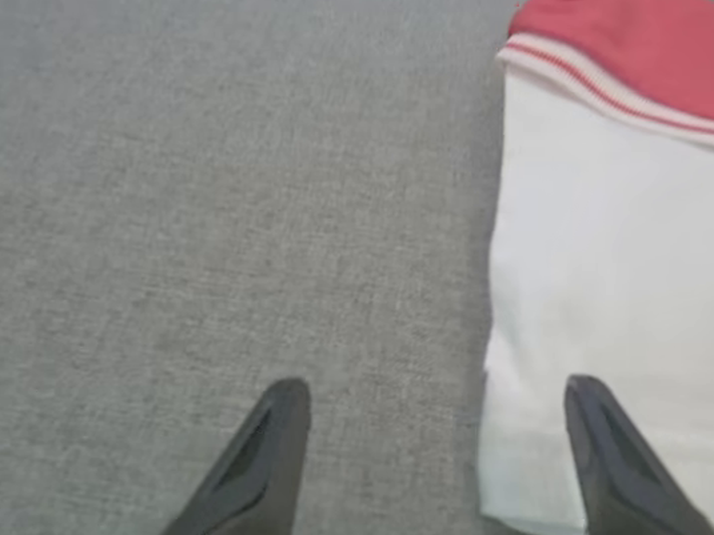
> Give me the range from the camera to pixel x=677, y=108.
I'd say 16.9 cm.
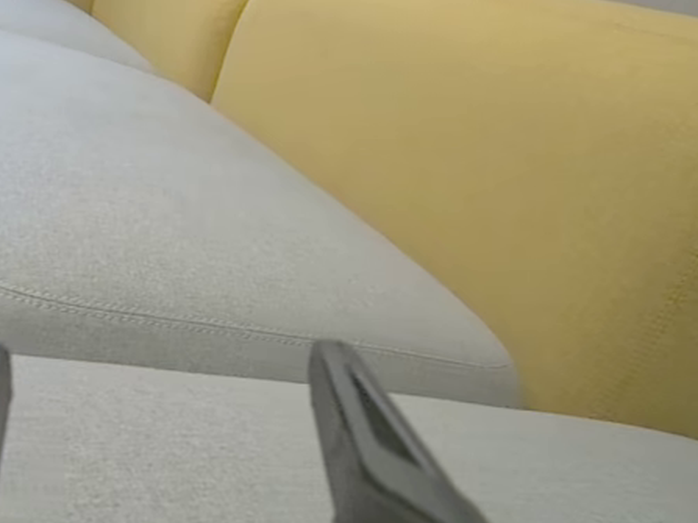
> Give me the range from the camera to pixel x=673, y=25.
I'd say 84.3 cm.
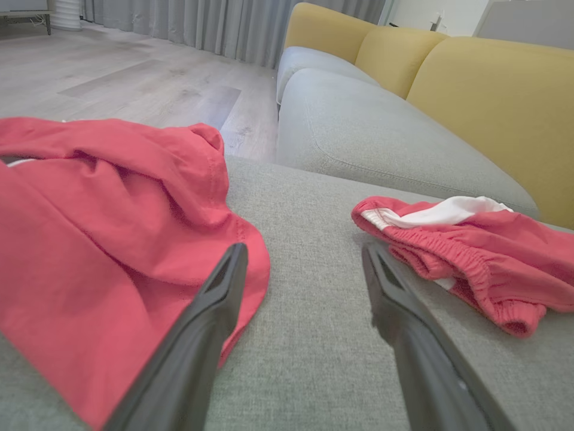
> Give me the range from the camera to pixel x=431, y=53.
I'd say 133.7 cm.
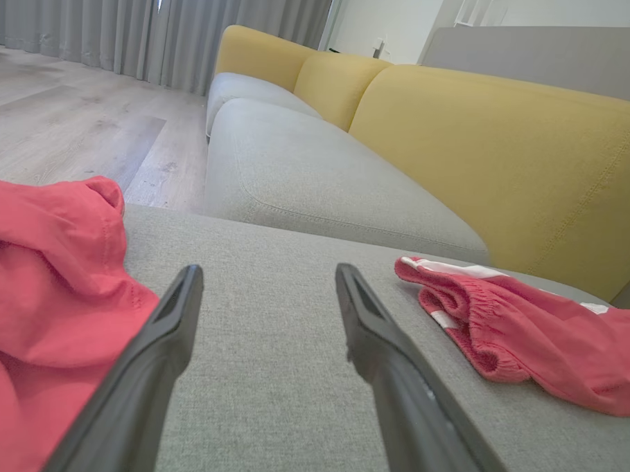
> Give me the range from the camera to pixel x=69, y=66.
I'd say 249.9 cm.
